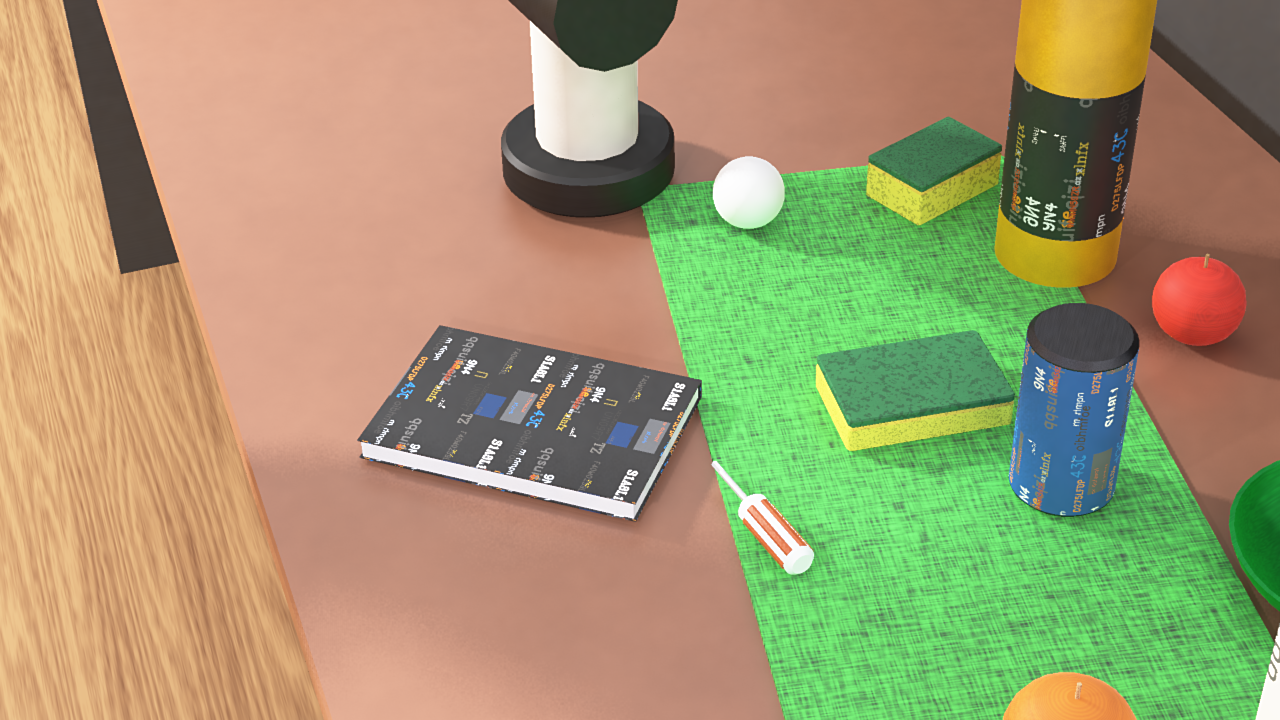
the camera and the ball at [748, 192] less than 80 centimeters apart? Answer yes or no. No.
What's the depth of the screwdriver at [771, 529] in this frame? 123 centimeters.
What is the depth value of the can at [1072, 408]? 121 centimeters.
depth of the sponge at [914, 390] 132 centimeters.
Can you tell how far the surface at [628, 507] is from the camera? 127 centimeters.
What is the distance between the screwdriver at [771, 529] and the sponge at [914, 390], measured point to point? 16 centimeters.
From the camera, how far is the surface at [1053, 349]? 120 centimeters.
